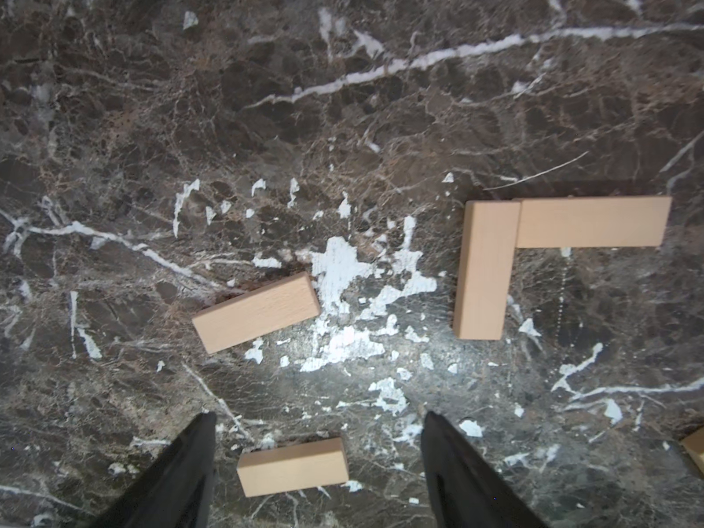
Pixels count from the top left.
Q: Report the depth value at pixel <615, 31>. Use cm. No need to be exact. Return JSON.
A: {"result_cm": 19}
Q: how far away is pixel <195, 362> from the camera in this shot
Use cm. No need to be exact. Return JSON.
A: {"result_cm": 23}
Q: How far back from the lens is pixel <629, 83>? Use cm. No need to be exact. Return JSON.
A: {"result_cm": 20}
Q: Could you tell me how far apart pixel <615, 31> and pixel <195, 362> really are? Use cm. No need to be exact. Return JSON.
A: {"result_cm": 35}
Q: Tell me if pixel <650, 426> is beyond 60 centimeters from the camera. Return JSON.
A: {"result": false}
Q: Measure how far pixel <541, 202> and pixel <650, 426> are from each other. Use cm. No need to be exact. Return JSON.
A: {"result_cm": 20}
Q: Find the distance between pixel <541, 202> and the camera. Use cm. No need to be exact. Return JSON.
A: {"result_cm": 20}
